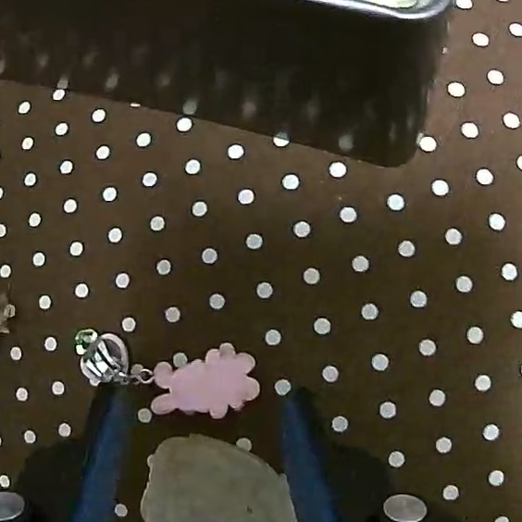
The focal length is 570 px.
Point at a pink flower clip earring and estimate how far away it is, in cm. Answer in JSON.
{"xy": [201, 386], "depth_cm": 12.7}
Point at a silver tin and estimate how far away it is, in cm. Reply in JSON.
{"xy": [155, 44], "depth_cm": 10.4}
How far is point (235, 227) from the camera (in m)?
0.13
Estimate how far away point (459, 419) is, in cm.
11.4
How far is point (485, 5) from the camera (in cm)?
12.3
